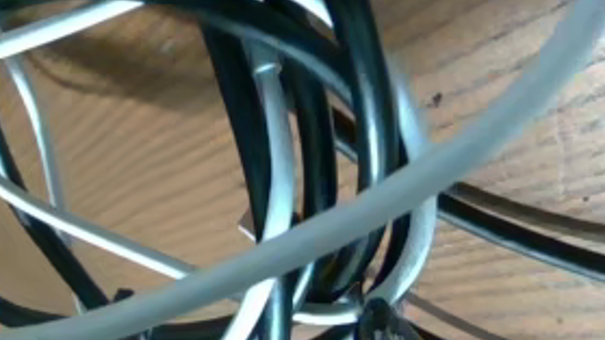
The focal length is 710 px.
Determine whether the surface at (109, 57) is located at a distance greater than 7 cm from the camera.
Yes.
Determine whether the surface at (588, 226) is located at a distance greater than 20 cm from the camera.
No.
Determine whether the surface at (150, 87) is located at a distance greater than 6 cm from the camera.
Yes.
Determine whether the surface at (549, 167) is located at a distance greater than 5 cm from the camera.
Yes.
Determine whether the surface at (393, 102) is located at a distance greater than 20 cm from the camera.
No.
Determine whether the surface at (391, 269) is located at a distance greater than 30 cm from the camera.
No.
